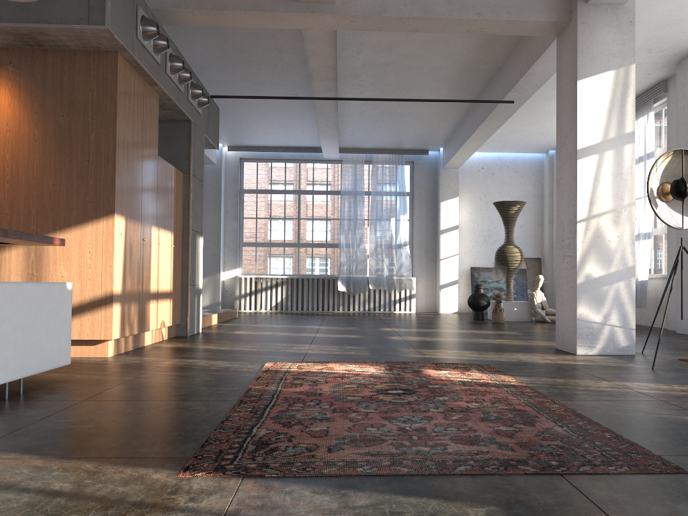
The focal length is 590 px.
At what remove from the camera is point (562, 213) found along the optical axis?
6236mm

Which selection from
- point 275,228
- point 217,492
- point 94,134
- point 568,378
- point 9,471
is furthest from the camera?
point 275,228

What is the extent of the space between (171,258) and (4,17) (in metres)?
2.99

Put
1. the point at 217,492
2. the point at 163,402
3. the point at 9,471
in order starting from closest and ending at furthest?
the point at 217,492 < the point at 9,471 < the point at 163,402

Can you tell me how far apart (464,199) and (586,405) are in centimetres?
1183

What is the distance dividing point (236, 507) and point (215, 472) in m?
0.34

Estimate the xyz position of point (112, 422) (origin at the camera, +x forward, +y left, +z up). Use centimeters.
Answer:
(279, 121, -71)

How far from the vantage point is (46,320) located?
3.67 meters

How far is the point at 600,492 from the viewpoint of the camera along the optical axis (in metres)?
1.91

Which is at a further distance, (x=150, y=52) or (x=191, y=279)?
(x=191, y=279)

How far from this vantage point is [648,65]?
8.86 metres

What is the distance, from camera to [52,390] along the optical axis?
11.9ft

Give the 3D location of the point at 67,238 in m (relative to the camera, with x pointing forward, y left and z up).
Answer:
(5.21, 2.64, 0.28)

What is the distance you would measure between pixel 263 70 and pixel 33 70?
4421mm

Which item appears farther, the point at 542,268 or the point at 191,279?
the point at 542,268

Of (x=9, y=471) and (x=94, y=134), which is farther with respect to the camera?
(x=94, y=134)

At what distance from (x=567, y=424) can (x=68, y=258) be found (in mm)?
4374

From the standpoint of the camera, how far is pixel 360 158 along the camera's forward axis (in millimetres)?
14506

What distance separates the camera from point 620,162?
5871 millimetres

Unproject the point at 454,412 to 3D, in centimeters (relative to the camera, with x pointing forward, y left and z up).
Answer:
(304, -44, -73)

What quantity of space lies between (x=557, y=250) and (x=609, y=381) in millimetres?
2426

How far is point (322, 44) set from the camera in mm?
7007

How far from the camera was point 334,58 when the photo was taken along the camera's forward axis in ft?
24.4
